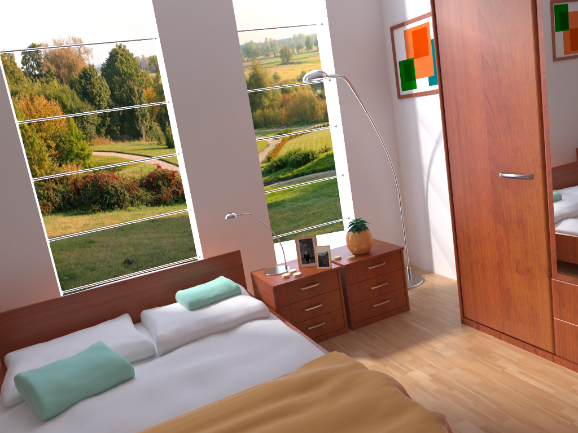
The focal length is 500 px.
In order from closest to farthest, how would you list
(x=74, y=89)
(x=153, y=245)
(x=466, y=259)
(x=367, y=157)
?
(x=466, y=259), (x=367, y=157), (x=74, y=89), (x=153, y=245)

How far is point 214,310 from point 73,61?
3312 millimetres

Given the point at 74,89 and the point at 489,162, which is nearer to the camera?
the point at 489,162

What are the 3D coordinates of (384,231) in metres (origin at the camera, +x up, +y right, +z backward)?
(-0.12, 0.75, -3.93)

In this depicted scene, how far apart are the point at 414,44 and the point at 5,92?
8.44 feet

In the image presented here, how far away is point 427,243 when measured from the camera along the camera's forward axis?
3820 millimetres

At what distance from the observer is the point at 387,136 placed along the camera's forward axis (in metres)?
3.84

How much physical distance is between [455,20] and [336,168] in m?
1.60

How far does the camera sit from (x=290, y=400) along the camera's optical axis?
1807 mm

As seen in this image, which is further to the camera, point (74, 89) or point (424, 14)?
point (74, 89)

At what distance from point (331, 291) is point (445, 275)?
1167mm

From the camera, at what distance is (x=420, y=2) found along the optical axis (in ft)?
10.9

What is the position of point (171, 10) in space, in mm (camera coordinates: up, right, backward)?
(1269, -723, -3088)

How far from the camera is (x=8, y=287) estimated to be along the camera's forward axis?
290cm

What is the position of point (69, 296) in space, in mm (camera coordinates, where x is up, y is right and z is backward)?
(-447, -1228, -2802)

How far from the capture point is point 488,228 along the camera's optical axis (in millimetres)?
2579

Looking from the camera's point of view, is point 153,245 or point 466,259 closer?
point 466,259

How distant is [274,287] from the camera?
280 centimetres

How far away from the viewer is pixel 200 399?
1972mm

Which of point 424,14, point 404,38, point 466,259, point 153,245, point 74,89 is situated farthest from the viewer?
point 153,245

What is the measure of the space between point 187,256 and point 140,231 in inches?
22.3

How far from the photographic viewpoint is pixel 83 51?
4.80m

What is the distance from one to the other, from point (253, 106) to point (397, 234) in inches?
89.8
